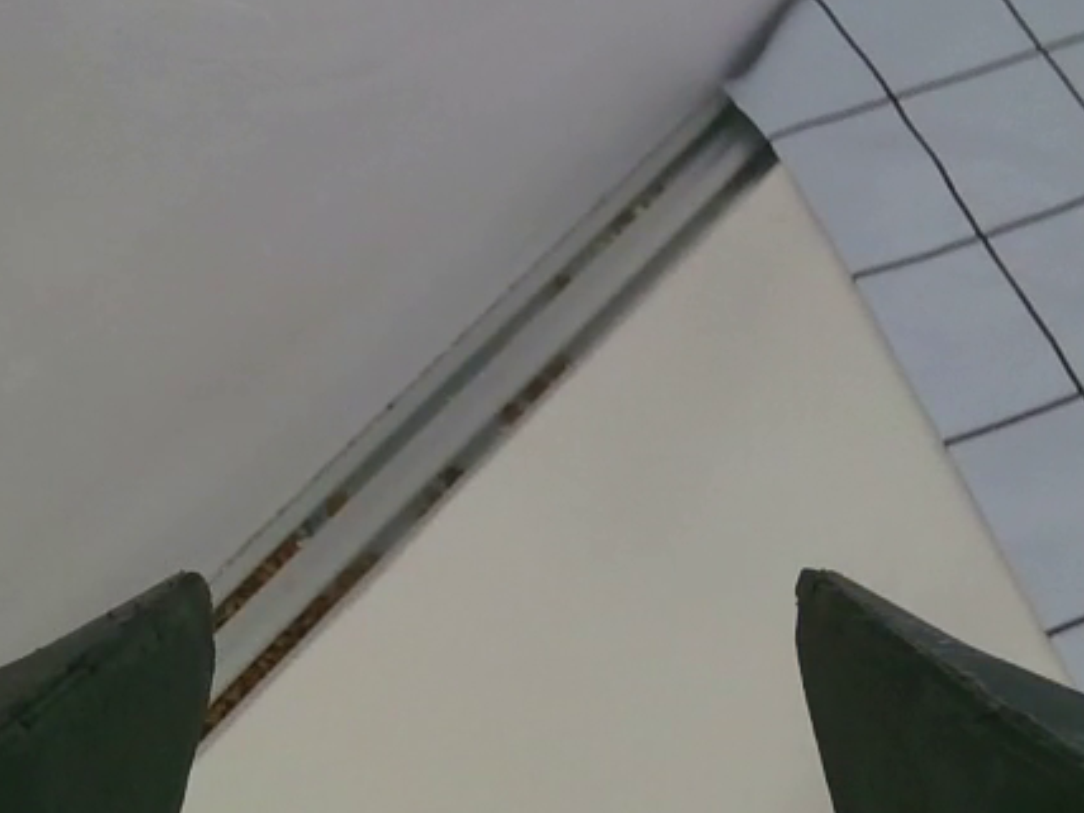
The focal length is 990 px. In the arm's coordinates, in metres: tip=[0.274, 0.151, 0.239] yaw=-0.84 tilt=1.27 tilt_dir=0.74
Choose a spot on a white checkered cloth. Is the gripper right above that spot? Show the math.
White checkered cloth: pixel (1042, 110)
Where the gripper would land: (528, 768)
Error right in the picture ≈ 0.246 m
Error up in the picture ≈ 0.297 m
Picture right, in the arm's axes = (cos(yaw), sin(yaw)) = (cos(-0.84), sin(-0.84)) = (0.667, -0.745)
Picture up, in the arm's axes = (-sin(yaw), cos(yaw)) = (0.745, 0.667)
Move = error right · picture right + error up · picture up = 0.246 · (0.667, -0.745) + 0.297 · (0.745, 0.667) = (0.385, 0.015) m
Target = tip + move = (0.274, 0.151) + (0.385, 0.015) = (0.659, 0.166) m
Distance to move = √(0.385² + 0.015²) = 0.385 m
Lined up (within 0.02 m)? 0.385 ≥ 0.02, so no
